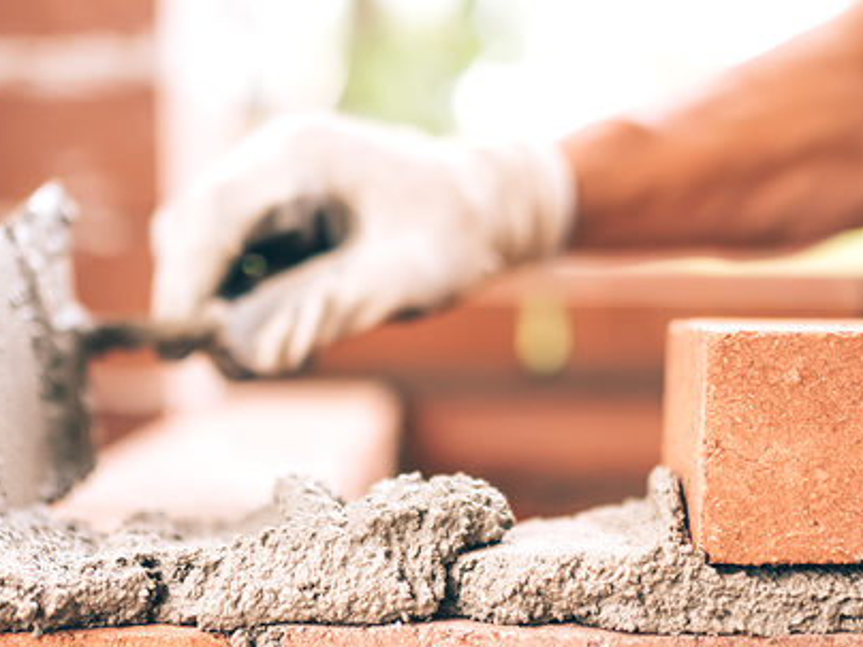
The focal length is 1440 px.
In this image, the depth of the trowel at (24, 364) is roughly 19.0 in.
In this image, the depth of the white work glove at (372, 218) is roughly 23.9 in.
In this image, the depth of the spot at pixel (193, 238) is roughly 22.4 in.
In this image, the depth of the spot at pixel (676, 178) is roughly 27.1 in.
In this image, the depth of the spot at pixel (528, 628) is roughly 16.5 in.
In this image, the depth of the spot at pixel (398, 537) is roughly 16.5 in.
